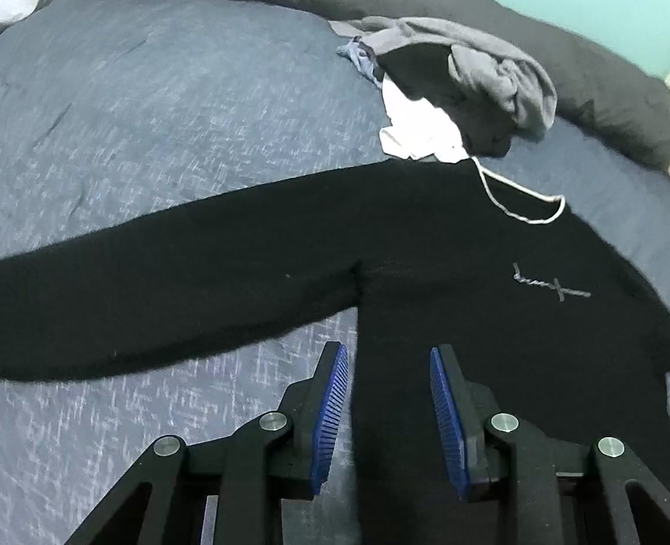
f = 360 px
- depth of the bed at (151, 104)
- 13.9 inches
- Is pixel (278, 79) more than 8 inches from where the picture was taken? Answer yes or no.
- Yes
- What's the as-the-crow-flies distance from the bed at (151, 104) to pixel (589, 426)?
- 23.0 inches
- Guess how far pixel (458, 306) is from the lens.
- 11.7 inches
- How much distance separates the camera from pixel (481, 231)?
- 14.5 inches
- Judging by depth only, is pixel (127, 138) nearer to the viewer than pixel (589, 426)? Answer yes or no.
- No
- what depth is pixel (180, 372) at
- 8.4 inches
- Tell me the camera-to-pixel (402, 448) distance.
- 8.7 inches
